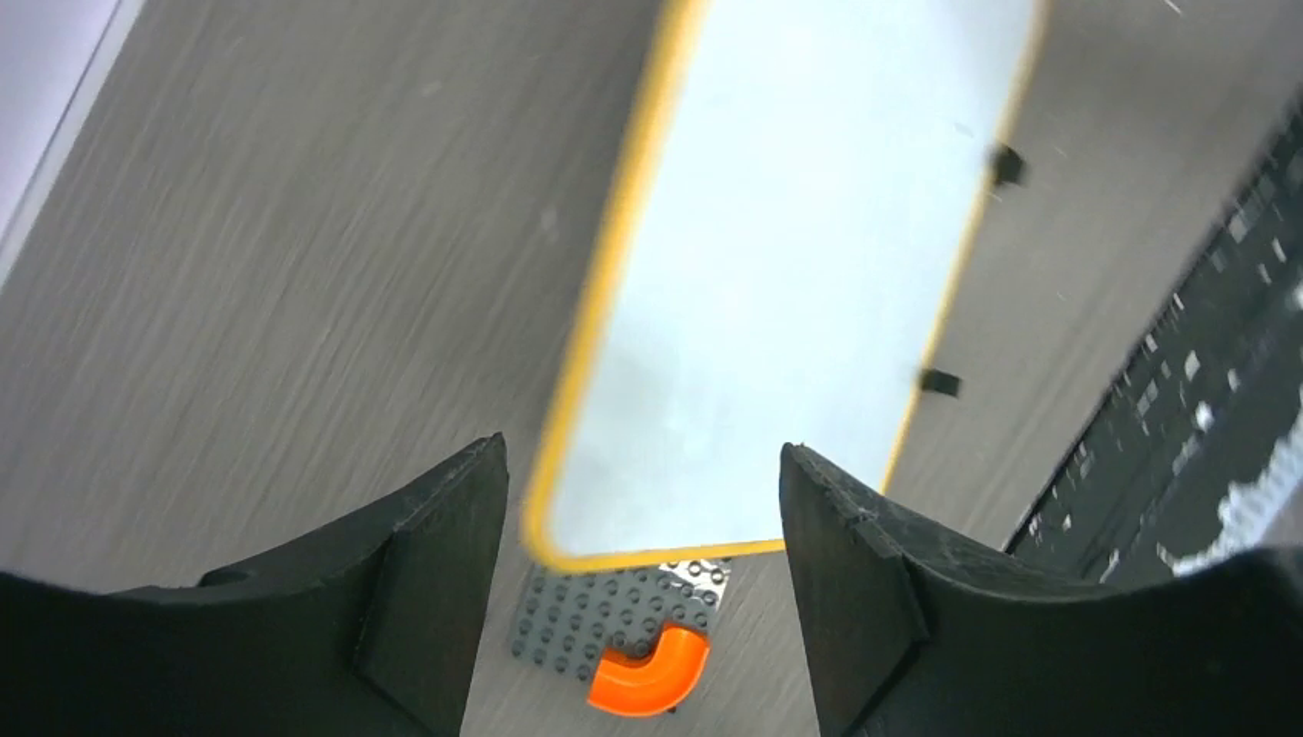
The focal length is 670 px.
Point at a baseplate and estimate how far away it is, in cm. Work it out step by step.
Location: (590, 613)
Edges: (514, 626), (715, 616)
Apparent size = sqrt((715 - 514)^2 + (626 - 616)^2) = 201 px
Actual size ≈ 13.9 cm
Distance = focal length * actual size / apparent size = 670 * 13.9 / 201 = 46.3 cm
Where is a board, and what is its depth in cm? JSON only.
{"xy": [821, 122], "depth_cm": 26.5}
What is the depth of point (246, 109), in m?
0.46
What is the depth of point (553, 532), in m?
0.22
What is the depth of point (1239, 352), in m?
0.42
